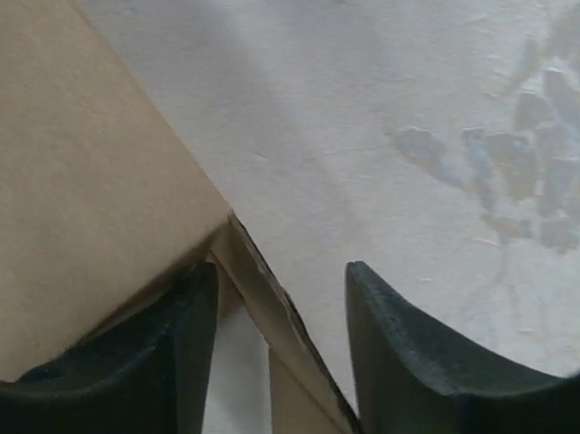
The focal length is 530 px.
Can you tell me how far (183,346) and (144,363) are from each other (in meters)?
0.018

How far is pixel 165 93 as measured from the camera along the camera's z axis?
17.8 centimetres

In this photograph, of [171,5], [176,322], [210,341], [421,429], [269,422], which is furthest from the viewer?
[269,422]

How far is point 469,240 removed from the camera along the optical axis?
20.8 centimetres

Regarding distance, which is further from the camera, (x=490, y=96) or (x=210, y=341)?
(x=490, y=96)

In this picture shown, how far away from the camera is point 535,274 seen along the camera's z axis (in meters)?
0.216

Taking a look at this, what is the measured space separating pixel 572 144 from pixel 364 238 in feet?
0.314

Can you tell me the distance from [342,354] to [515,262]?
0.262ft

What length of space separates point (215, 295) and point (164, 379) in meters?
0.061

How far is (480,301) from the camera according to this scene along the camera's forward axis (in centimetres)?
21.2

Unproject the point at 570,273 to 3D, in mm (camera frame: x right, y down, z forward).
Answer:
(116, 24, 220)

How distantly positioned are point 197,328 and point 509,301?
0.149m

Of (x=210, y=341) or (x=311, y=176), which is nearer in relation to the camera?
(x=210, y=341)

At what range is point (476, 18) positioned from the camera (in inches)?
7.90

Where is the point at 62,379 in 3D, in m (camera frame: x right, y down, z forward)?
(-0.031, 0.022, 0.071)

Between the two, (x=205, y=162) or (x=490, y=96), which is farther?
(x=490, y=96)

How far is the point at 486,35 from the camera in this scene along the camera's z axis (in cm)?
20.2

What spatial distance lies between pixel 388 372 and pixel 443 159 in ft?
0.439

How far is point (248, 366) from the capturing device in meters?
0.193

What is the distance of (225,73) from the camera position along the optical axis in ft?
0.597

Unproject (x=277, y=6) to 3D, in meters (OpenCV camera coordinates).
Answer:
(-0.004, -0.073, 0.184)

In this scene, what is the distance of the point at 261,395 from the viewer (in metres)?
0.195

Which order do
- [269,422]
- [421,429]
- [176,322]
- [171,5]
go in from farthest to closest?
[269,422]
[171,5]
[176,322]
[421,429]
